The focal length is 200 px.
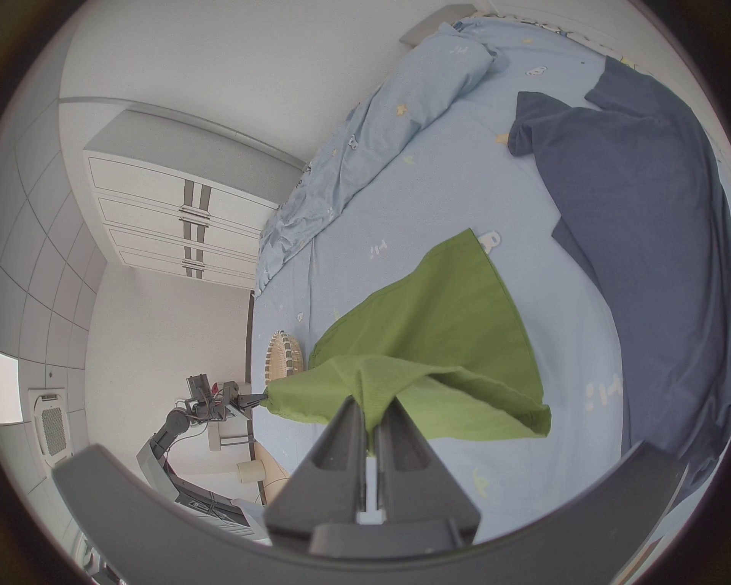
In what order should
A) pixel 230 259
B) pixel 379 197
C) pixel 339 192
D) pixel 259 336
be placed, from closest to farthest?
pixel 379 197
pixel 339 192
pixel 259 336
pixel 230 259

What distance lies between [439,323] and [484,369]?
97mm

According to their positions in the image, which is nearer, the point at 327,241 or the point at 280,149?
the point at 327,241

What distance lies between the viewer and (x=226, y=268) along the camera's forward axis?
181.5 centimetres

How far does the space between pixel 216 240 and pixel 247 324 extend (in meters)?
2.076

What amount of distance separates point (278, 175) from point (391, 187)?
1.270m

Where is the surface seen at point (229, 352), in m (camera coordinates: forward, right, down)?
(2.705, -2.170, 0.958)

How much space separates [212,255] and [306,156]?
1.232 meters

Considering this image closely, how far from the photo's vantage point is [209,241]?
1381 millimetres

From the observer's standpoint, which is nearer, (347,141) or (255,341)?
(347,141)

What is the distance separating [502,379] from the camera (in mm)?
200

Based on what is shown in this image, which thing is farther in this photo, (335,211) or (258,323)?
(258,323)

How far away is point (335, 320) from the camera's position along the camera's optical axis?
506mm

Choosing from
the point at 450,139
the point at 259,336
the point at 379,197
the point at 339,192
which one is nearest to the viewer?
the point at 450,139

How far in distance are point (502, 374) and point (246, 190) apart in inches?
57.93

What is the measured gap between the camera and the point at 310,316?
2.023ft

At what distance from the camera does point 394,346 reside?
315 millimetres

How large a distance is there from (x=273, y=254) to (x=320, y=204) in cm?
43.1

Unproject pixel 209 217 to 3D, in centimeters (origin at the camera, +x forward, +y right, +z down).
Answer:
(115.4, -112.8, -54.9)

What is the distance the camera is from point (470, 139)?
291 mm

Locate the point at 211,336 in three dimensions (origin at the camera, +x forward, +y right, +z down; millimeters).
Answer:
(2573, -2385, 674)

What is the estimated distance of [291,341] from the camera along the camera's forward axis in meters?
0.558

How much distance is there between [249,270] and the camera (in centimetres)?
191.9
